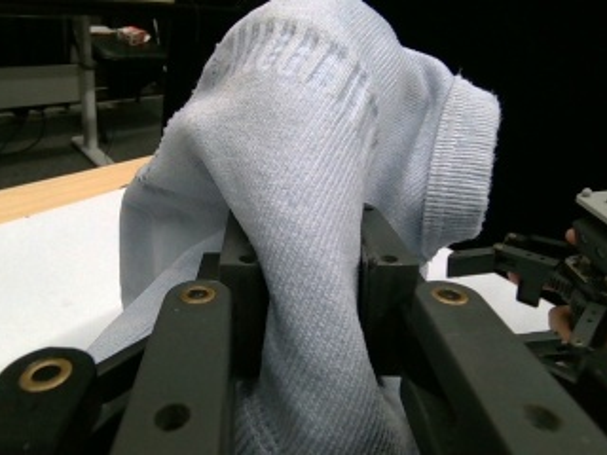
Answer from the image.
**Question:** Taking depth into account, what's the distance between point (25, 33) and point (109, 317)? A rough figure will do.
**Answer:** approx. 67 in

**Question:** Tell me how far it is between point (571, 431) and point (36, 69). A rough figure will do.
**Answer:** approx. 71 in

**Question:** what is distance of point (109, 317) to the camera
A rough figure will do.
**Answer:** approx. 13 in

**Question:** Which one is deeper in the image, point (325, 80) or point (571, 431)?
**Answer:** point (325, 80)

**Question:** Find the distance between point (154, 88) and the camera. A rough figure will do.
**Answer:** approx. 94 in

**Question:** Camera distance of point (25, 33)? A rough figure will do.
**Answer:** approx. 60 in

